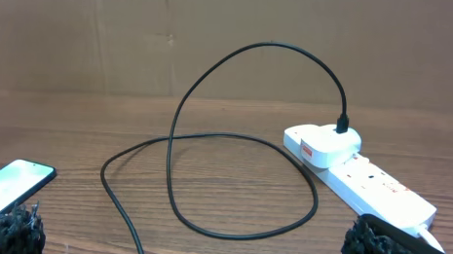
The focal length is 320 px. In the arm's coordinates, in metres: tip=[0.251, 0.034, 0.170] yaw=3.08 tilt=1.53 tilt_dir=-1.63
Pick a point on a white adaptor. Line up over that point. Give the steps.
White adaptor: pixel (326, 149)
Where the gripper would land: below the image
Offset right in the image ≈ 0.142 m
Offset up in the image ≈ 0.244 m
Image right, in the arm's axes = (cos(yaw), sin(yaw)) = (cos(3.08), sin(3.08)) = (-0.998, 0.062)
Image up, in the arm's axes = (-sin(yaw), cos(yaw)) = (-0.062, -0.998)
Move = offset right × image right + offset up × image up = 0.142 × (-0.998, 0.062) + 0.244 × (-0.062, -0.998) = (-0.157, -0.235) m
Goal = tip + move = (0.251, 0.034) + (-0.157, -0.235) = (0.094, -0.201) m
Distance to move = √((-0.157)² + (-0.235)²) = 0.283 m
Lined up before the move (within 0.02 m)? 0.283 ≥ 0.02, so no
